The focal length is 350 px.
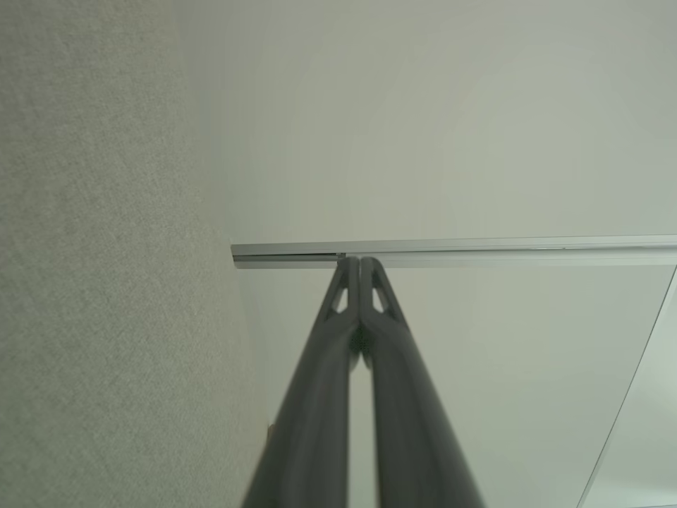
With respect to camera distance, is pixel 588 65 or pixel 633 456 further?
pixel 633 456

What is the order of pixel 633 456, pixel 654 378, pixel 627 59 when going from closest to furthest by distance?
pixel 627 59, pixel 654 378, pixel 633 456

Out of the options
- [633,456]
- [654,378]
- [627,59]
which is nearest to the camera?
[627,59]

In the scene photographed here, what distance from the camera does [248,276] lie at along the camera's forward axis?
747mm

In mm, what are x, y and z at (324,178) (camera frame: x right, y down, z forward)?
(-24, -139, 634)

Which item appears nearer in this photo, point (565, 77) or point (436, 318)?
point (565, 77)

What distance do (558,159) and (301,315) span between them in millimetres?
599

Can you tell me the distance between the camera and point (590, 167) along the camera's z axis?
57.9cm

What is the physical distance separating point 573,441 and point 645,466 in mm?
251

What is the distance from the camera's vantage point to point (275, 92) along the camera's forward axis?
572 mm

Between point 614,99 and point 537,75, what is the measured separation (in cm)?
14.4

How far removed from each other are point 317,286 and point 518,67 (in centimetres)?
54.5

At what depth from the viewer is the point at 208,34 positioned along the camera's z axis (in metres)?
0.543

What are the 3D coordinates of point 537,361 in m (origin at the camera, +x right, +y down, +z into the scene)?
(0.456, 0.248, 0.763)

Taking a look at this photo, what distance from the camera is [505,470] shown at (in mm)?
920

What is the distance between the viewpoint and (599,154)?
56.6 cm

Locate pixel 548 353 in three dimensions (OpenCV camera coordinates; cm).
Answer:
(47.6, 22.7, 75.0)

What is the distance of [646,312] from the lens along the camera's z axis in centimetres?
67.9

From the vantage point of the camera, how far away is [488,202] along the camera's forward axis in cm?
62.5

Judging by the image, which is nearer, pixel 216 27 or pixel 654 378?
pixel 216 27

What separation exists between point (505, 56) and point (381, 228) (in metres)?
0.356

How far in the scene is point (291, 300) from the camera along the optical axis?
2.517 feet

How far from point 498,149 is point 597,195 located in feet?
0.715
